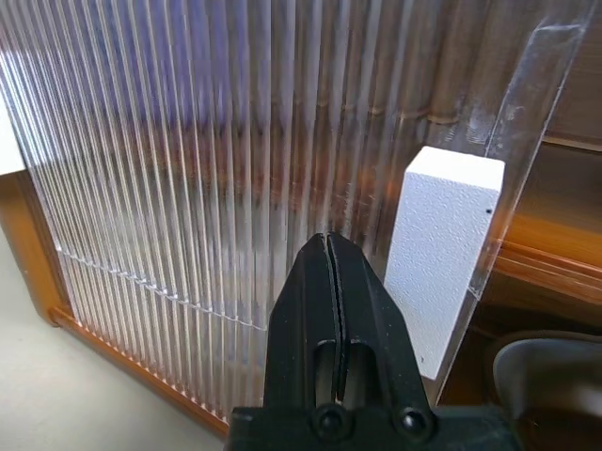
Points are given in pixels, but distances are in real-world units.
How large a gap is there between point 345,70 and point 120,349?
0.814ft

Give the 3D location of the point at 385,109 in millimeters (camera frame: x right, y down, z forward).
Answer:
(25, -33, 105)

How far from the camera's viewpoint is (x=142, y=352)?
0.24 meters

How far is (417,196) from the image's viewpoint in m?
0.08

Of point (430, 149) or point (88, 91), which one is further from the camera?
point (88, 91)

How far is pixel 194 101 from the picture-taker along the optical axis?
0.468 feet

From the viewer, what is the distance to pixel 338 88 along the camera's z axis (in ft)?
0.36

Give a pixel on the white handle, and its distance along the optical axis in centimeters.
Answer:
(448, 246), 7.7 centimeters

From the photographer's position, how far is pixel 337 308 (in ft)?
0.25

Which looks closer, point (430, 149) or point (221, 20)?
point (430, 149)

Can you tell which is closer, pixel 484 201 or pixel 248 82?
pixel 484 201

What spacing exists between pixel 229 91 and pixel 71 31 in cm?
8.8

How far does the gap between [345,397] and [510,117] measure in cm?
7.8

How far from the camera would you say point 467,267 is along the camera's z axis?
0.08 m

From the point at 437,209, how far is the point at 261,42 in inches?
3.19

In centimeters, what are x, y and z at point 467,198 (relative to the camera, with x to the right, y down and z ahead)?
(3.5, -0.5, 7.6)

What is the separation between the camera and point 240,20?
0.12 m

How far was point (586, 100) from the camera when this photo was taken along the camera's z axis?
0.300 ft
